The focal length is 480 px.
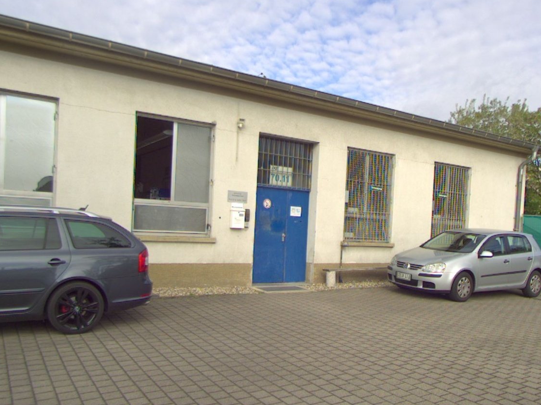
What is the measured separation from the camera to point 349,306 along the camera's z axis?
8.02m

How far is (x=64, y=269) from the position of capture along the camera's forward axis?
5.74 m

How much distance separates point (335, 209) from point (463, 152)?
5.06 m

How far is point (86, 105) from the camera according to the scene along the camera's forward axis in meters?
8.58

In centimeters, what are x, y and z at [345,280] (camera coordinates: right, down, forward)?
(180, 180, 1129)

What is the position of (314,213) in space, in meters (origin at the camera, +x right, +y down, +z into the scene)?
(1.05, 0.25, 11.17)

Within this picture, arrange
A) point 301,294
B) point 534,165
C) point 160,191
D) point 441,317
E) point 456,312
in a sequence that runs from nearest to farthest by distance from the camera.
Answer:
point 441,317 < point 456,312 < point 301,294 < point 160,191 < point 534,165

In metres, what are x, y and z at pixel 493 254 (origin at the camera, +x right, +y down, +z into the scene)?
(4.86, 1.09, 10.12)

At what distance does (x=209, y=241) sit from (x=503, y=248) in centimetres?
655

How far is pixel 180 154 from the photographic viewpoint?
31.6ft

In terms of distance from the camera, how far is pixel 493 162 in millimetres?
14680

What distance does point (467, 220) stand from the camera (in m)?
14.1

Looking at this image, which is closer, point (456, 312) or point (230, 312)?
point (230, 312)

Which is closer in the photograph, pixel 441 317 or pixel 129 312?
pixel 129 312

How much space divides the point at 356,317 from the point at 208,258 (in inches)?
144

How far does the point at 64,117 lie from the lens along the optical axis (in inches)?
330

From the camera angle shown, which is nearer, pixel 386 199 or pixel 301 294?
pixel 301 294

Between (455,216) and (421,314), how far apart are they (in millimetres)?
7177

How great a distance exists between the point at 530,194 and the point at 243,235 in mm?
38213

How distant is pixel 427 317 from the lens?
283 inches

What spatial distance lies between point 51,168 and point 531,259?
33.7ft

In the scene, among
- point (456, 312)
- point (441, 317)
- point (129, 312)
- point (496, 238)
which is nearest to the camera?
point (129, 312)

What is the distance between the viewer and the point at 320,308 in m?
7.80
